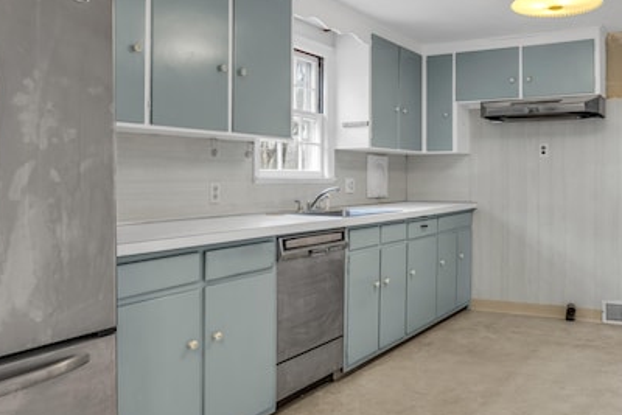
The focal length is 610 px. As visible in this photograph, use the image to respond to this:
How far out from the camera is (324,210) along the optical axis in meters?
4.23

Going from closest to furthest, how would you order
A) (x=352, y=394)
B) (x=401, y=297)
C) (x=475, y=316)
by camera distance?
(x=352, y=394), (x=401, y=297), (x=475, y=316)

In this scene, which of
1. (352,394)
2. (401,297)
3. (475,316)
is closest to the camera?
(352,394)

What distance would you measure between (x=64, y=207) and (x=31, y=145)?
18 cm

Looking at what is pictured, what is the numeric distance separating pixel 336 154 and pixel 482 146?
148cm

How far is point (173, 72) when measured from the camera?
278 centimetres

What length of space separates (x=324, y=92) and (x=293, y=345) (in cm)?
209

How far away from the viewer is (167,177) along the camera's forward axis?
3.19 metres

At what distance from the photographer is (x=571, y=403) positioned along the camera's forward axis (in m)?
3.03

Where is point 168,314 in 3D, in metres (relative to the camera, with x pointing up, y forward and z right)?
(-0.39, 2.33, -0.51)

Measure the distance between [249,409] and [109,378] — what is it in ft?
3.35

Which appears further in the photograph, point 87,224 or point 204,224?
point 204,224

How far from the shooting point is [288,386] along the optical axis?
3.02 meters

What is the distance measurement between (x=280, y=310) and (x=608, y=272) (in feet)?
10.1

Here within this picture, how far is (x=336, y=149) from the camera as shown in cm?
455

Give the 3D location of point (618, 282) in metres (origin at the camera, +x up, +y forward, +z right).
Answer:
(-0.60, 4.66, 2.44)

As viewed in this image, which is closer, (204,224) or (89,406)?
(89,406)

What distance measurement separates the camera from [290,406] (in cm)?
307

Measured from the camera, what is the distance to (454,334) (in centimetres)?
442

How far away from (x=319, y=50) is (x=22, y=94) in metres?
2.97

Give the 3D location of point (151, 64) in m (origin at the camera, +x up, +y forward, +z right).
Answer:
(0.61, 2.69, -0.67)

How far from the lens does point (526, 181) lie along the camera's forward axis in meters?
5.05

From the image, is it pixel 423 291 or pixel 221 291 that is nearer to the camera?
pixel 221 291
